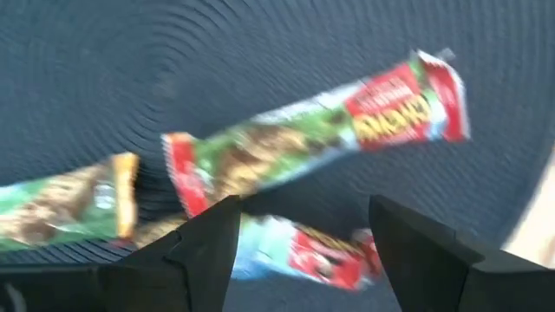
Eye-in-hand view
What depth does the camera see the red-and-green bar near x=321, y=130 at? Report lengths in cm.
12.2 cm
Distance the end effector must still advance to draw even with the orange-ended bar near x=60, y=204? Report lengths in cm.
2.2 cm
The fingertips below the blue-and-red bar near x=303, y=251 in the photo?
no
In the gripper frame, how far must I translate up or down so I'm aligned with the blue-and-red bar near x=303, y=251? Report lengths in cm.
2.4 cm down
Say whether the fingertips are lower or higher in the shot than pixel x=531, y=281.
higher
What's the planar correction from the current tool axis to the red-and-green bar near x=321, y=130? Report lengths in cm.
0.8 cm right, then 2.4 cm up
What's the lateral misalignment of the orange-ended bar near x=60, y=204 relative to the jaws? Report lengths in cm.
11.5 cm left
